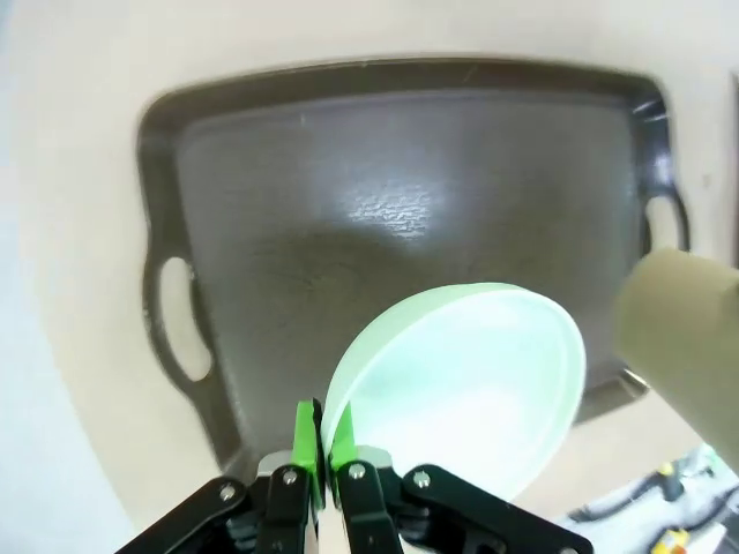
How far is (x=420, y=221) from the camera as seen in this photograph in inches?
10.86

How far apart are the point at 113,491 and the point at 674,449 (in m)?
0.636

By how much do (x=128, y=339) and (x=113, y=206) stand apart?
0.097m

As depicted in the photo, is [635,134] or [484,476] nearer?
[484,476]

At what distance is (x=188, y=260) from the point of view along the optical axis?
0.860ft

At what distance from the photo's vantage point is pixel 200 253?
0.264 metres

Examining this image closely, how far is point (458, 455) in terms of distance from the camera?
16.8cm

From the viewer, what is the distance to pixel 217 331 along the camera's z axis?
27.9cm

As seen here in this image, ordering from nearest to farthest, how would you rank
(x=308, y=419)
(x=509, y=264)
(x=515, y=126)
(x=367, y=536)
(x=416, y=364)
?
1. (x=367, y=536)
2. (x=308, y=419)
3. (x=416, y=364)
4. (x=515, y=126)
5. (x=509, y=264)

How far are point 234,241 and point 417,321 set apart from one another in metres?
0.183

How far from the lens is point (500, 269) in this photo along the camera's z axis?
0.964 ft

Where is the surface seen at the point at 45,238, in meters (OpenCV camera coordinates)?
(-0.230, -0.034, 0.244)

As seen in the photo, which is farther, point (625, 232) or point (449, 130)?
point (625, 232)

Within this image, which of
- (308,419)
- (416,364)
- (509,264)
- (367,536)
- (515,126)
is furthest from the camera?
(509,264)

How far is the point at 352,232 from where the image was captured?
272 millimetres

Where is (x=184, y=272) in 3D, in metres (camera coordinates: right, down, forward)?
(-0.116, -0.008, 0.260)

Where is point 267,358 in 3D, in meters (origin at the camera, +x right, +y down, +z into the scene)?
(-0.066, 0.052, 0.289)

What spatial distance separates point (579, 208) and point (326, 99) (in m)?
0.204

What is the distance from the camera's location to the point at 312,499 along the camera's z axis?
10.2 centimetres

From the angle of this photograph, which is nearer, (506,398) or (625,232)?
(506,398)

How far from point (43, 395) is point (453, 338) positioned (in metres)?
0.336

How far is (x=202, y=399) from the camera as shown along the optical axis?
0.886 ft

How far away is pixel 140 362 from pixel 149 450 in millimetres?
83
